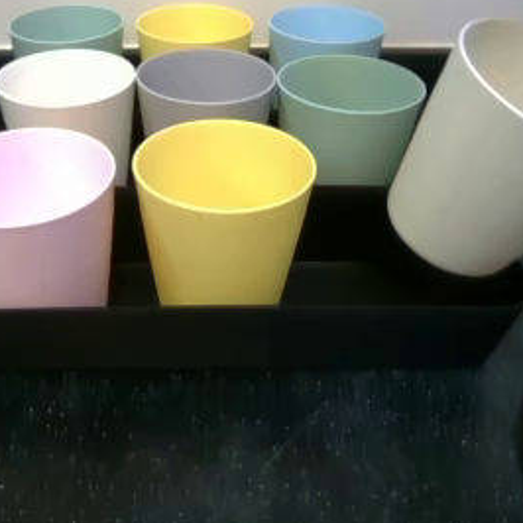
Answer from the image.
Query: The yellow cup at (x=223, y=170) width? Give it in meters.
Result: It measures about 0.063 m.
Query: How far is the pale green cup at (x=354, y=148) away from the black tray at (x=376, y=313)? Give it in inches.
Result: Around 3.7 in.
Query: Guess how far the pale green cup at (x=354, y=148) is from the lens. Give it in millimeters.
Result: Its depth is about 317 mm.
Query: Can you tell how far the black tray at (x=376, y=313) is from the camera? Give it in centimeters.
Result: The black tray at (x=376, y=313) sits about 25.6 cm away.
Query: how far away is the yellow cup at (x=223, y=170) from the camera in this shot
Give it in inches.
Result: About 11.7 in.
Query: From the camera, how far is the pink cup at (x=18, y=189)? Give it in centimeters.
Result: The camera is 29.2 cm from the pink cup at (x=18, y=189).
